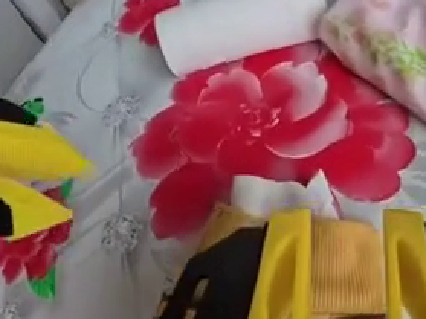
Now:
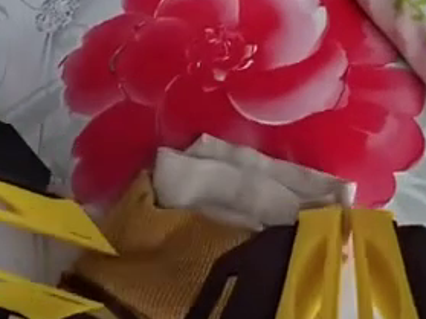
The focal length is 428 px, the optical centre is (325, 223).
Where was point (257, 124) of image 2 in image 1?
[291, 159]
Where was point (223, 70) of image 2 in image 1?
[258, 129]
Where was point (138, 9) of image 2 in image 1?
[184, 100]
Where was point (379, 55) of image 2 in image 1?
[369, 97]
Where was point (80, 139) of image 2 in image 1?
[154, 195]
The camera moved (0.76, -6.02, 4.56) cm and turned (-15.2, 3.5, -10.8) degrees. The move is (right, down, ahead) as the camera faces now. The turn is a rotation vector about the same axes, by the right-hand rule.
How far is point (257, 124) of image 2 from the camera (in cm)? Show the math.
In image 1: (291, 159)
Lens distortion: small
Corrected for the turn = (291, 159) rotated by (15.2, -3.5, 10.8) degrees = (286, 26)
Disparity in y = 26 - 124 = -98 px
Pixels from centre = 26 - 223 = -197 px
Depth = (focal length * move down - pixels from centre * move ahead) / disparity = (428 * (-6.02) - (-197) * 4.56) / (-98) = (-2576.56 - (-898.32)) / (-98) = -1678.24 / (-98) = 17.1 cm
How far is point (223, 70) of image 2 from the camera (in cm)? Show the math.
In image 1: (258, 129)
Lens distortion: too large to triangulate
Depth by eye ≈ 18.1 cm
